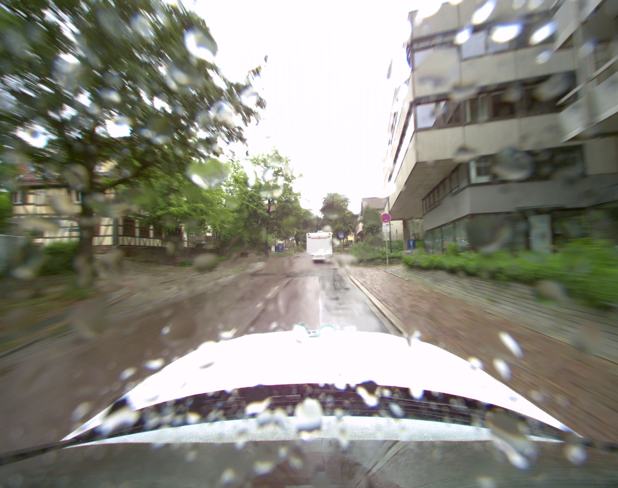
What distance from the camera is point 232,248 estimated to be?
27300 mm

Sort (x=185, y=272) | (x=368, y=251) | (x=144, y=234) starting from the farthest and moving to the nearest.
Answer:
(x=144, y=234)
(x=368, y=251)
(x=185, y=272)

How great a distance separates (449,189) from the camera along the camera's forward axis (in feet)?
49.1

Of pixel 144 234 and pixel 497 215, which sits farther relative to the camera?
pixel 144 234

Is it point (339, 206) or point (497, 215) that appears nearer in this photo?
point (497, 215)

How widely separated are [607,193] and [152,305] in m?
18.1

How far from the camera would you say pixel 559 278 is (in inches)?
153

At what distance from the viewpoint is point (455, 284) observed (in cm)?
671

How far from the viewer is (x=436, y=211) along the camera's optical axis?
58.7ft

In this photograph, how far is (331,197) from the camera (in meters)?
45.3

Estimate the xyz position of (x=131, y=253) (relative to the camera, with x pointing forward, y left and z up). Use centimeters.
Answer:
(1832, 1436, -87)

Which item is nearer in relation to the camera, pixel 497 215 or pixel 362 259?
pixel 497 215

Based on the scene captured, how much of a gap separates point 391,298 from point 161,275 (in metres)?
12.1

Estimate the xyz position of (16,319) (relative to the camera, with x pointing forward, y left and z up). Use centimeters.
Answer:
(435, 558, -143)

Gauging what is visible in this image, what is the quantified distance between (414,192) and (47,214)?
29236 millimetres

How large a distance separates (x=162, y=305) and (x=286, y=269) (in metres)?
9.17

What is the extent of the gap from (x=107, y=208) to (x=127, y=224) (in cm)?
160

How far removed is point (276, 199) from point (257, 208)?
10.3ft

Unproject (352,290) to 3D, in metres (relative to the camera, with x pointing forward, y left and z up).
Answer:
(7.57, -1.29, -1.56)

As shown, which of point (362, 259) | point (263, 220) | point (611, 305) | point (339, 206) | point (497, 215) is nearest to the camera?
point (611, 305)

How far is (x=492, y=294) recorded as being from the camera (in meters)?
5.26

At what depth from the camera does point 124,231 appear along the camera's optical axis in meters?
18.0

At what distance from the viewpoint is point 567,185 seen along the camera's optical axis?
1120cm
